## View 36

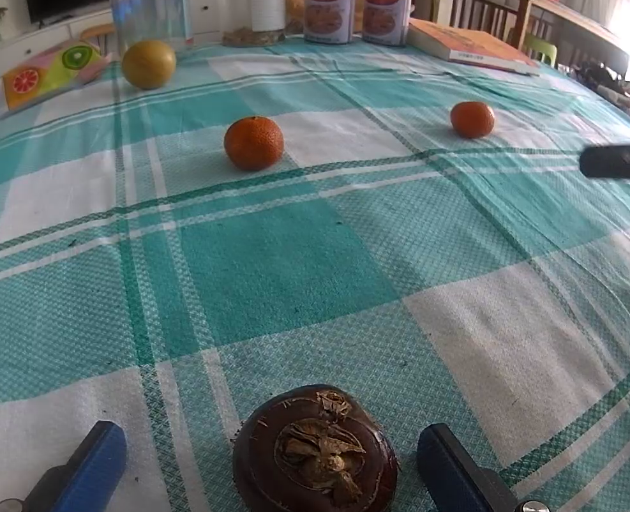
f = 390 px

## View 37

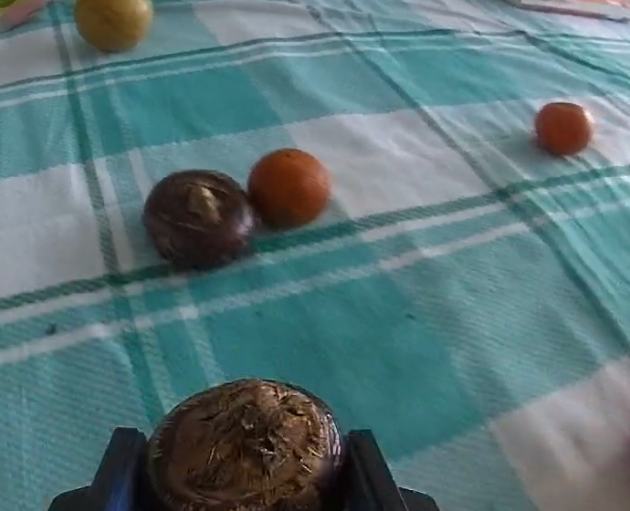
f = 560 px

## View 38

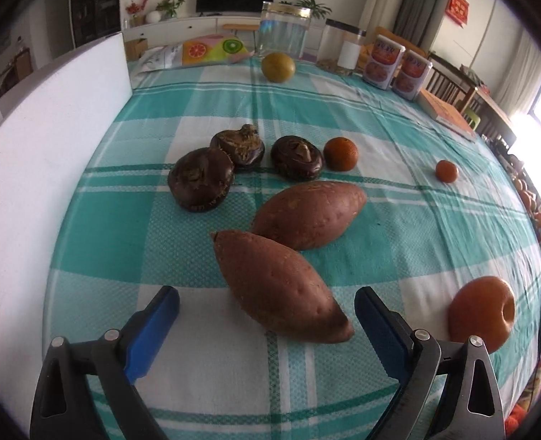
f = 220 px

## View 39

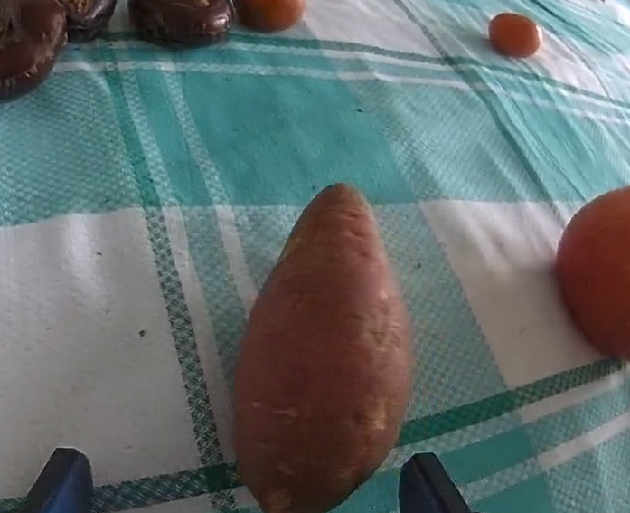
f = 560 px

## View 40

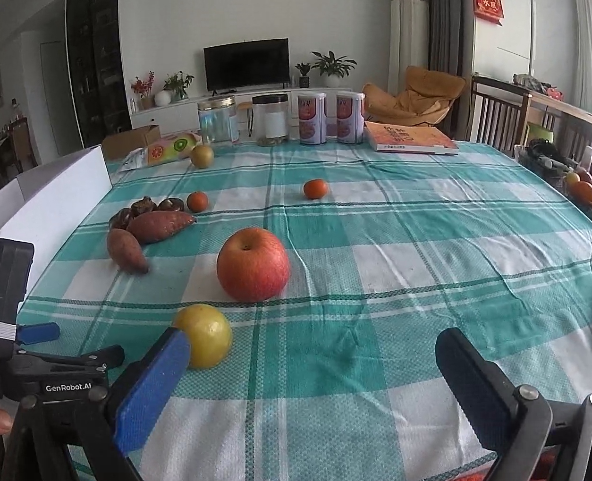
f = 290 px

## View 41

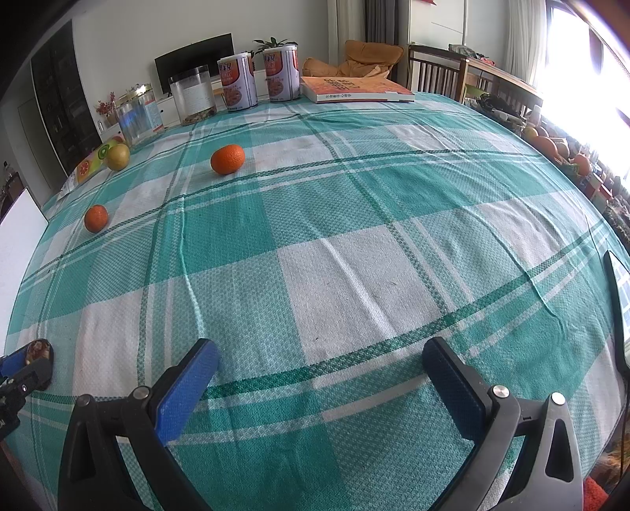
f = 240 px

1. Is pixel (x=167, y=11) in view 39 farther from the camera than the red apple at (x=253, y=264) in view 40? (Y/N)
N
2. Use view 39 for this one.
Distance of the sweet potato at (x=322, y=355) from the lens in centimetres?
10.7 cm
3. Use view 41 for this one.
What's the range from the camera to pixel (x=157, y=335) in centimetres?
11.6 cm
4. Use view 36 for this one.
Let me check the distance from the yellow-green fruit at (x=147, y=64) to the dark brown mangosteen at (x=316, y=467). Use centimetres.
33.4 cm
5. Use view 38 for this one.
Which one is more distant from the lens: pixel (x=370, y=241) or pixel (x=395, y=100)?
pixel (x=395, y=100)
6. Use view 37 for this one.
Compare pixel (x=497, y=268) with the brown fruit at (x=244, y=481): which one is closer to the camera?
the brown fruit at (x=244, y=481)
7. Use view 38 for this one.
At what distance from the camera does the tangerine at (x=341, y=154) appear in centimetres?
17.6 cm
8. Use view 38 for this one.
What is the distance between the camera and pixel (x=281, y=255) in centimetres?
9.6 cm
